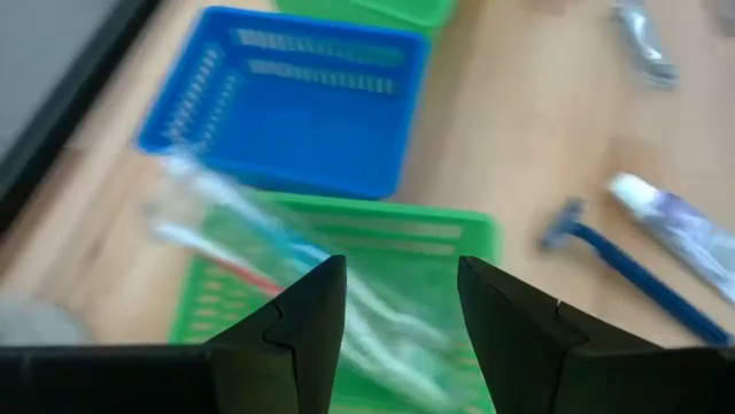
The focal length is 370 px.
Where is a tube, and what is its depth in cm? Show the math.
Location: (695, 239)
Edges: (667, 248), (698, 212)
Size in pixels = √((698 - 667)² + (248 - 212)²) = 48 px
Physical size ≈ 2.7 cm
Depth = focal length · physical size / size in pixels = 370 · 2.7 / 48 = 20.8 cm
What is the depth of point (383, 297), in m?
0.198
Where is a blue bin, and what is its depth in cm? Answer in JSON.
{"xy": [289, 96], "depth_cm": 28.2}
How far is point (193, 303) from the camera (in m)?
0.182
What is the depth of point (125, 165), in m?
0.272
